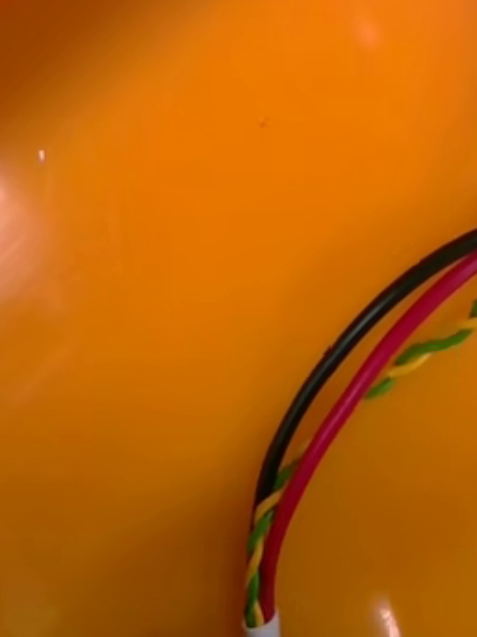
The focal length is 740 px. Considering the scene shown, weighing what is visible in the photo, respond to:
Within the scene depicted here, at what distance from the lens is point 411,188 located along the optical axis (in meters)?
0.075

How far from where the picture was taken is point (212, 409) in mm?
83

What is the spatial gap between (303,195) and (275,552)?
0.139 feet

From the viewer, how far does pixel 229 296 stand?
0.079m

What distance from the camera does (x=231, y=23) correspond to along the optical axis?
71 mm

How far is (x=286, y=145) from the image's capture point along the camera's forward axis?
7.4cm

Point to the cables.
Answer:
(414,298)

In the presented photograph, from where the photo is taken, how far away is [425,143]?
0.240 ft

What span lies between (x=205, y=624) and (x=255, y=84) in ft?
0.216

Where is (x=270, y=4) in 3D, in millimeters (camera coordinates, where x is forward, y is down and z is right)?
(70, -29, 3)

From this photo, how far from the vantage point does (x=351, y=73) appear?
0.072m

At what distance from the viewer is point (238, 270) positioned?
0.078 metres

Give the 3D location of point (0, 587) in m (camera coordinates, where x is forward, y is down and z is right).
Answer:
(0.092, 0.034, -0.030)

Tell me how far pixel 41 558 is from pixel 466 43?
0.075 m
